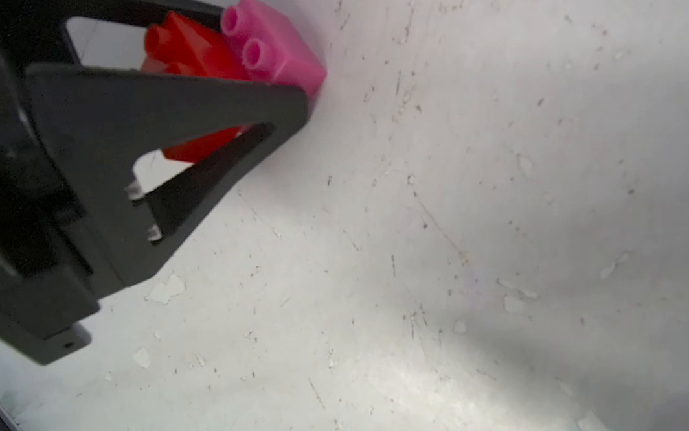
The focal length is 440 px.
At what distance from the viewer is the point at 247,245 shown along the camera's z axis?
19.5 centimetres

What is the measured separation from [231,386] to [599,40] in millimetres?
190

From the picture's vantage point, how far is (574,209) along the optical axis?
10.9cm

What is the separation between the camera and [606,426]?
10.2cm

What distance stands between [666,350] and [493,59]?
84mm

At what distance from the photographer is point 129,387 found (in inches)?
10.50

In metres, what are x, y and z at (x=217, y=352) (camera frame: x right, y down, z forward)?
(-0.059, 0.061, 0.210)

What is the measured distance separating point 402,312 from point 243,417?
10.2cm

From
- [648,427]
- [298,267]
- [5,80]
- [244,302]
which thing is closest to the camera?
[648,427]

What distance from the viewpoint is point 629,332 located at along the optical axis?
0.099 metres

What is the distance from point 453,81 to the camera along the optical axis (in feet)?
0.432

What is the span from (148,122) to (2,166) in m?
0.033

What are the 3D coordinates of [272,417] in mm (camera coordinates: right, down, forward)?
(-30, 81, 185)

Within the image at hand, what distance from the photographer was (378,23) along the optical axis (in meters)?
0.150

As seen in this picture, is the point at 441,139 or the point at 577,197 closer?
the point at 577,197

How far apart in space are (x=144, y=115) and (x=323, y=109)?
0.200ft

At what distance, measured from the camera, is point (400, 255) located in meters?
0.144

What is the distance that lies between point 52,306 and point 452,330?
0.370 feet

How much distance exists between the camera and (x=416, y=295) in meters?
0.140

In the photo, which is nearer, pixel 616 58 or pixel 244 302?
pixel 616 58

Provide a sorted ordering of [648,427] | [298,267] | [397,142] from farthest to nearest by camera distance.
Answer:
[298,267] → [397,142] → [648,427]

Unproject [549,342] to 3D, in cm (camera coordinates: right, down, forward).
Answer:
(5.6, 3.3, 11.2)
